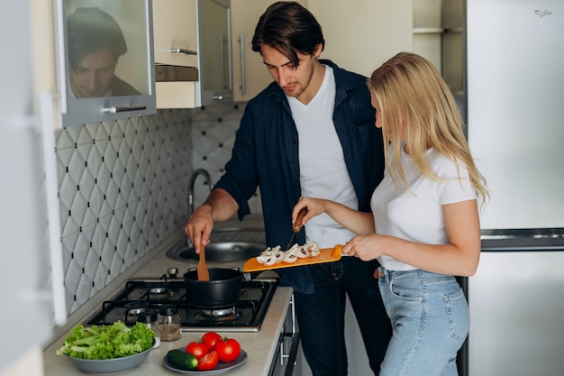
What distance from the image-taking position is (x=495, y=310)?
2693 millimetres

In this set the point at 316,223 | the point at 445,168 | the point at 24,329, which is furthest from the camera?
the point at 316,223

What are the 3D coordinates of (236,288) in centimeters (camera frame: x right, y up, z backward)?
(-13, -28, -206)

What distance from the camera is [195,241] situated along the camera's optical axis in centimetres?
218

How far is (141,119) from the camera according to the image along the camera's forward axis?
2.84 m

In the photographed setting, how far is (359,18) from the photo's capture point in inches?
111

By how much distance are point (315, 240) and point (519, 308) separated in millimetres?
853

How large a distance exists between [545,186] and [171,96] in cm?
137

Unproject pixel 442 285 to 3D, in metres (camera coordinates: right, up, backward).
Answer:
(0.42, -0.25, -1.94)

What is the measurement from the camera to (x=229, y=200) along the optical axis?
8.04 ft

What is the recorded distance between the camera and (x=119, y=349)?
5.25 ft

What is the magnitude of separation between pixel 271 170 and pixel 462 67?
799 mm

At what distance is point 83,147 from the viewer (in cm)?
219

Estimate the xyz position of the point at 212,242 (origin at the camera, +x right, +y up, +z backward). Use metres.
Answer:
(-0.30, -0.23, -3.15)

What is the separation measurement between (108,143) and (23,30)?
1668 millimetres

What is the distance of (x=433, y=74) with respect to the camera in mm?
1902

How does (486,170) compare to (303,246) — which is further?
(486,170)

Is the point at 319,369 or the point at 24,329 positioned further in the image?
the point at 319,369

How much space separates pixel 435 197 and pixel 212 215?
77 centimetres

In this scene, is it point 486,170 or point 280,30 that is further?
point 486,170

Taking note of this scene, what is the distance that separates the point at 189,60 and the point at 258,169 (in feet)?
1.67

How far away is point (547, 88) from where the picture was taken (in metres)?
2.59

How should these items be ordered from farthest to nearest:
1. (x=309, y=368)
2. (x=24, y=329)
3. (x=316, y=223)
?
(x=309, y=368) > (x=316, y=223) > (x=24, y=329)
